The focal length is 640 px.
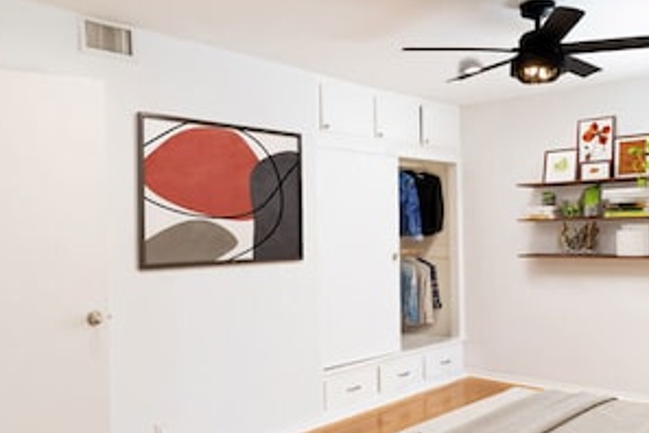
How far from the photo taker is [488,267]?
17.7 feet

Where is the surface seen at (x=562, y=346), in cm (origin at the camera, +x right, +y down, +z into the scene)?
(192, 105, 494)

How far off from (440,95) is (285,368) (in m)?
2.50

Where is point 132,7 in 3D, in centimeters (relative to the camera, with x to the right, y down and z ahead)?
(-94, -102, 325)

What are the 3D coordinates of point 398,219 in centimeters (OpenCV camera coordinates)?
(61, 3, 509)

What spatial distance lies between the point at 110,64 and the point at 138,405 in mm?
1810

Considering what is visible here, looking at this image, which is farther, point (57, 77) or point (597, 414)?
point (57, 77)

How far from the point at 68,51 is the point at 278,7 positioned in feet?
3.53

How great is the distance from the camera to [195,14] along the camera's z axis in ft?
10.9

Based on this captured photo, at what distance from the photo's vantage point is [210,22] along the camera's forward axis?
11.3ft

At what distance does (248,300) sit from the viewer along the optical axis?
156 inches

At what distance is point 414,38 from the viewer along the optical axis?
3.65 m

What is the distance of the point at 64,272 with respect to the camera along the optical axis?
10.2 feet

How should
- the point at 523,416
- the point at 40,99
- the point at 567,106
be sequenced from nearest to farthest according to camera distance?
the point at 523,416, the point at 40,99, the point at 567,106

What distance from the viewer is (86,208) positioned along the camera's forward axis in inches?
125

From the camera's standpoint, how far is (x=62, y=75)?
10.6 feet

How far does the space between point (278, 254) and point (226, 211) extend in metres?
0.48

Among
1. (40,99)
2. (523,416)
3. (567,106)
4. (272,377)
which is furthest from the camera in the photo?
(567,106)

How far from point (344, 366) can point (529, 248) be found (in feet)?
6.12

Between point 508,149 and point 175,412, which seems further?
point 508,149

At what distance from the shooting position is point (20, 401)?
2.99 meters

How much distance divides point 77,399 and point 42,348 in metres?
0.30
